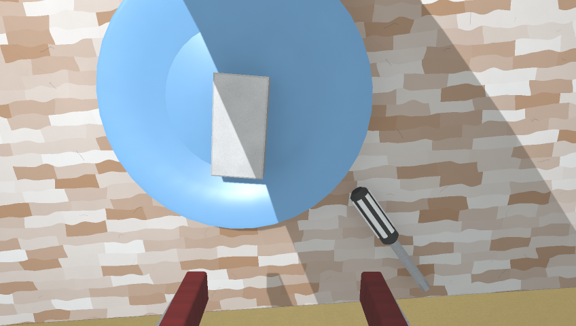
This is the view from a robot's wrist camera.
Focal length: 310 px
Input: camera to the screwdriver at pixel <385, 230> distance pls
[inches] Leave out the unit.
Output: 10
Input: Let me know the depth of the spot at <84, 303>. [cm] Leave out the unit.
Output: 29
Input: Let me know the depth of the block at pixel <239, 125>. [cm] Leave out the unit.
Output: 22
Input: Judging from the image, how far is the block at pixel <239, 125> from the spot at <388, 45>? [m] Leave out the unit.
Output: 0.13
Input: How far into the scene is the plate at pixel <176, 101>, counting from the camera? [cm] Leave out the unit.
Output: 25
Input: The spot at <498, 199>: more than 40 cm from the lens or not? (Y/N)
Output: N
